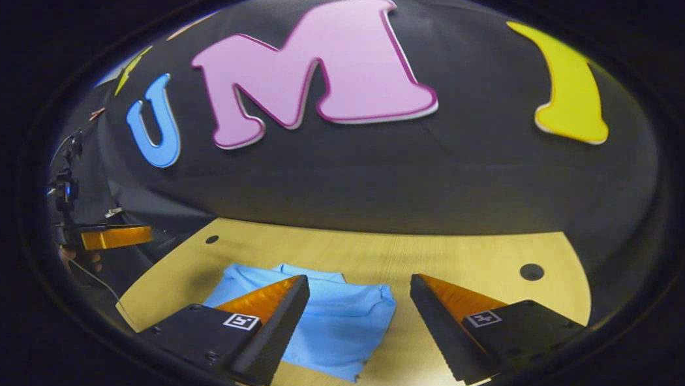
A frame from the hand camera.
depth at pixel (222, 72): 26.2 cm
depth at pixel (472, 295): 8.5 cm
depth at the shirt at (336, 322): 28.1 cm
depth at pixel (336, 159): 35.9 cm
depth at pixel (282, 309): 8.8 cm
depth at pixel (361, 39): 19.7 cm
